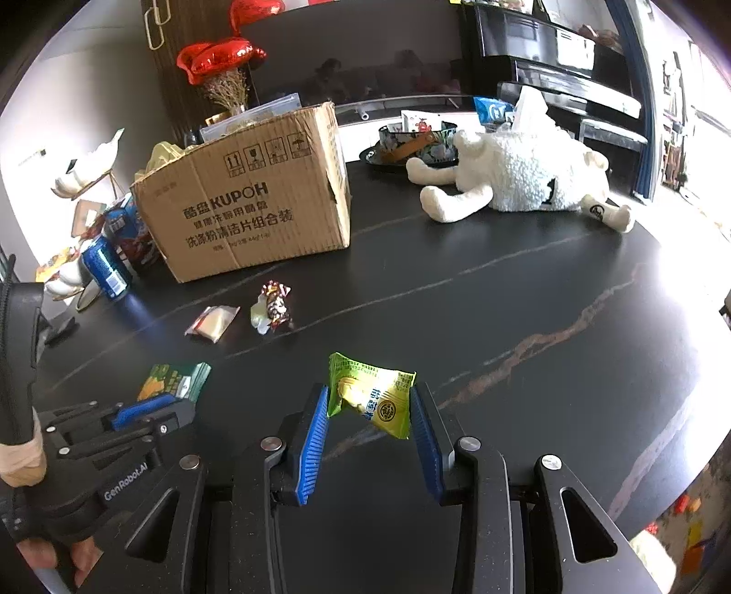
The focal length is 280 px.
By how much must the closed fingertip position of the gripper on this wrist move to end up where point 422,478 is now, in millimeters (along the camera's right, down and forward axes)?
(29, 57, 10)

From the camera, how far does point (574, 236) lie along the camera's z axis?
0.266 meters

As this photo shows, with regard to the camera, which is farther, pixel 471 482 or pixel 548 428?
pixel 548 428

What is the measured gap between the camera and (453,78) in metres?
1.162

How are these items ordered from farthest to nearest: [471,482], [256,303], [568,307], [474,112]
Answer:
1. [474,112]
2. [256,303]
3. [568,307]
4. [471,482]

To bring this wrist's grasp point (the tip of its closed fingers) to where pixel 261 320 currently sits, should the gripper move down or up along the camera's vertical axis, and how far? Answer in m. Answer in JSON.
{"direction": "up", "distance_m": 0.031}

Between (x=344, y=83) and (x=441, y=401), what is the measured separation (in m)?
1.678

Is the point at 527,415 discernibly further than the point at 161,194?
No

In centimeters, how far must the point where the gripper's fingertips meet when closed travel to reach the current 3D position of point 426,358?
7.5

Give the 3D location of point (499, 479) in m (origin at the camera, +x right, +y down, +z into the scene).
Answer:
(0.033, 0.042, 0.057)

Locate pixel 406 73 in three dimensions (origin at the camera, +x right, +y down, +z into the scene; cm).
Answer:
(20.5, -135.6, 114.1)

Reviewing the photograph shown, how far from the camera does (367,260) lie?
0.280m

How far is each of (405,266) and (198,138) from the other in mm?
1808

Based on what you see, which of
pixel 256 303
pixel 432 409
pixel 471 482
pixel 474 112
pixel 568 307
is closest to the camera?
pixel 471 482

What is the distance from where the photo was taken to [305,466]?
2.76 inches

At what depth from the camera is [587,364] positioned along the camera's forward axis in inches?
6.41

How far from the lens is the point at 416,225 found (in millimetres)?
315

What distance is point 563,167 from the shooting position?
0.847ft

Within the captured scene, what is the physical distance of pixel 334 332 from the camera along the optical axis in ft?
0.732

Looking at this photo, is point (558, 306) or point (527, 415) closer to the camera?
point (527, 415)

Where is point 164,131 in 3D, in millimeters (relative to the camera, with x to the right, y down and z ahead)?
(-1908, -1700, 1658)

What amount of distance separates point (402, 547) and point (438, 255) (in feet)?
0.812

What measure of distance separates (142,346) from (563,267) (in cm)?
47.1

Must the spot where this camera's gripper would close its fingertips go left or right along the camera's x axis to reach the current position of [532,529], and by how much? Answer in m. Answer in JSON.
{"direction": "right", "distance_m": 0.043}

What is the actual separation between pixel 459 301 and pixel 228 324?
0.207 meters

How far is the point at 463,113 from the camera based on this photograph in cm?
109.1

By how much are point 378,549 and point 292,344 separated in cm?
16.4
